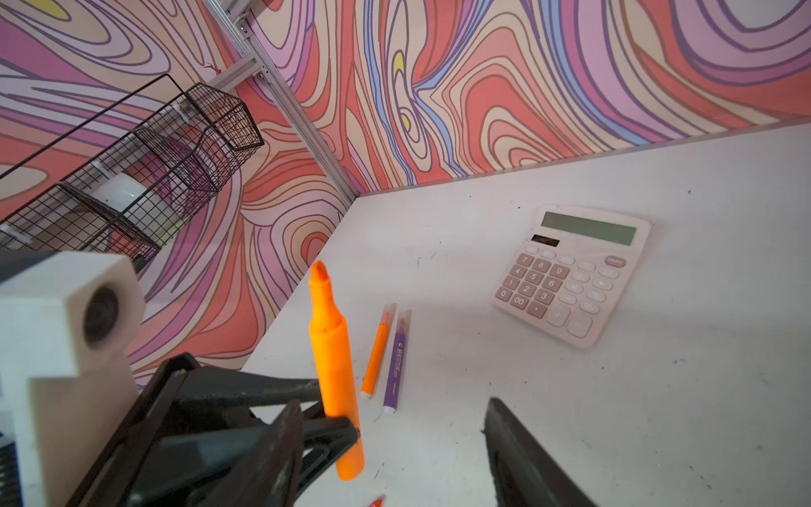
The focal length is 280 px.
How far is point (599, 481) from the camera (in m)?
0.23
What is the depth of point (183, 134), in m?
0.53
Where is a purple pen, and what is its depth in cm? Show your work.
Pixel: (395, 359)
Edges: (388, 412), (405, 311)
Span in pixels = sqrt((405 - 388)^2 + (412 - 311)^2) = 102 px
Actual span ≈ 13.6 cm
Depth = focal length * actual span / span in pixels = 280 * 13.6 / 102 = 37.3 cm
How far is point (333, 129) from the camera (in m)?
0.71
